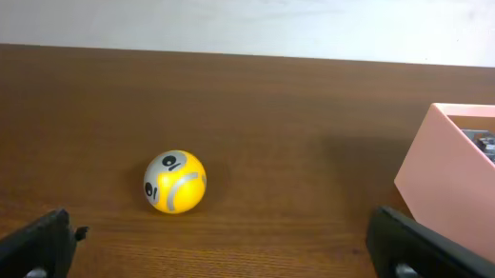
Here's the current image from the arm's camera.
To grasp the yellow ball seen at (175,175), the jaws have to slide left.
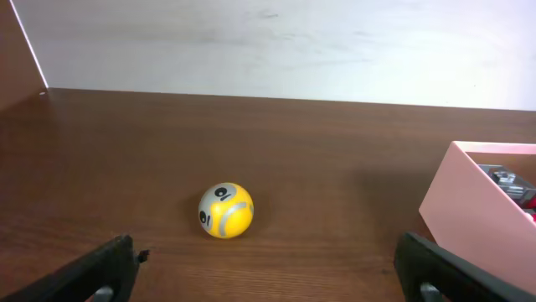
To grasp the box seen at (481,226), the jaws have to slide right.
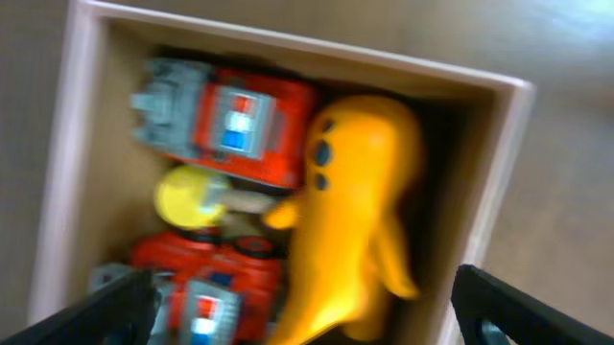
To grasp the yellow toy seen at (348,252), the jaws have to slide right.
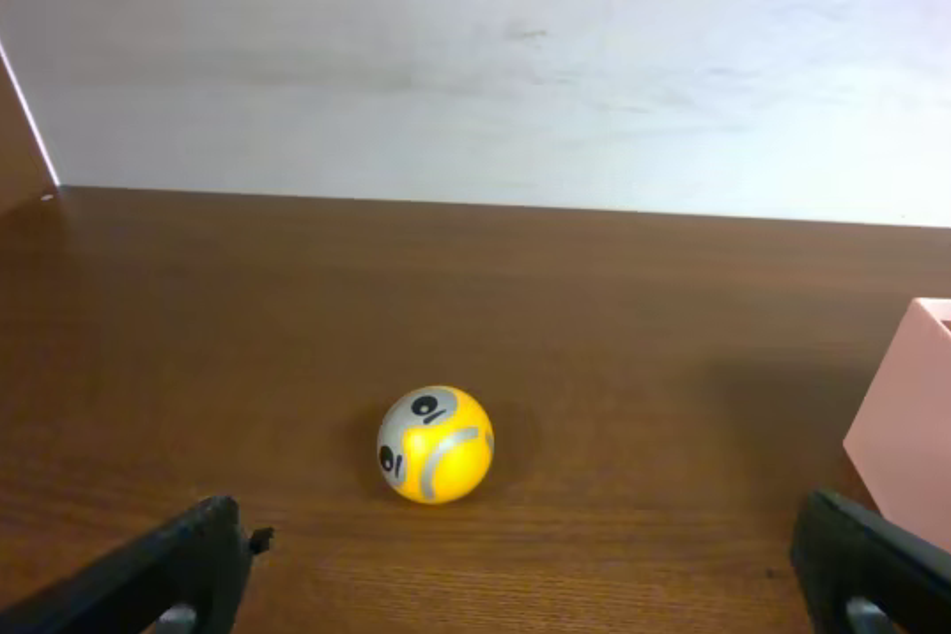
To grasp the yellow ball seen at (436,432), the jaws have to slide left.
